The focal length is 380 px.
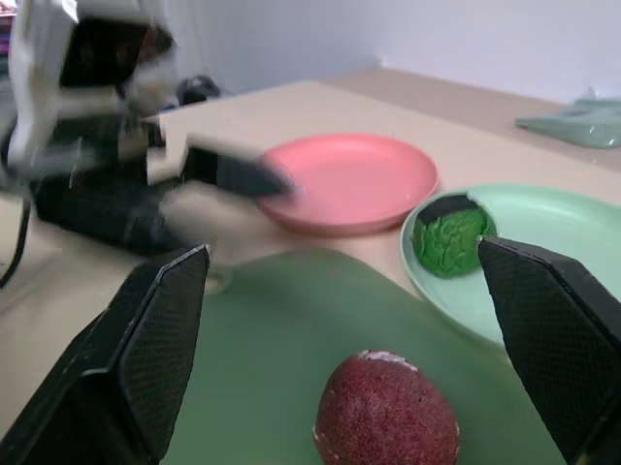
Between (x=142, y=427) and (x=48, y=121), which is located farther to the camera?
(x=48, y=121)

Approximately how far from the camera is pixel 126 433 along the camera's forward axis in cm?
6.2

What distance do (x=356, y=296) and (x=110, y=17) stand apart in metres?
0.213

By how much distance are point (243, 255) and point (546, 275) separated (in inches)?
10.54

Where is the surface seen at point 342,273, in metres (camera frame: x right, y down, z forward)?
(0.028, 0.032, 0.294)

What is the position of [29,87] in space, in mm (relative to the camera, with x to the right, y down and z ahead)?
(-118, -62, 161)

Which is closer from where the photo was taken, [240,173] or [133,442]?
[133,442]

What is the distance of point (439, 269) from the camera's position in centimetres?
27.1

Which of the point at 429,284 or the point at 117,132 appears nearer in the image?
the point at 117,132

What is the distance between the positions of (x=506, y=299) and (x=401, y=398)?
0.086 m

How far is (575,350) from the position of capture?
6.4 cm

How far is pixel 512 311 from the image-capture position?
0.272 ft

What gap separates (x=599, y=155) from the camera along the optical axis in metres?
0.435

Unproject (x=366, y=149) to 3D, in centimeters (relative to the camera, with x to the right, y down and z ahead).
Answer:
(7.1, -9.7, 45.2)

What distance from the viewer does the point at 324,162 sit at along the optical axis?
45.3 cm

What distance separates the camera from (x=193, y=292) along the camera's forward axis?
0.087 m

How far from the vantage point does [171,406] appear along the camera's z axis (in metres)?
0.073

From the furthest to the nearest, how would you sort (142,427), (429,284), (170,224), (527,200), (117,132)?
(527,200), (429,284), (117,132), (170,224), (142,427)

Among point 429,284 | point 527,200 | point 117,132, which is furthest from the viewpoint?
point 527,200

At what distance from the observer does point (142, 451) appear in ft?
0.211

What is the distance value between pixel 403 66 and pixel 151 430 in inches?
33.93

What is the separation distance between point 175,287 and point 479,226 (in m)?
0.238

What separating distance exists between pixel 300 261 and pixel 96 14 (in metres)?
0.208
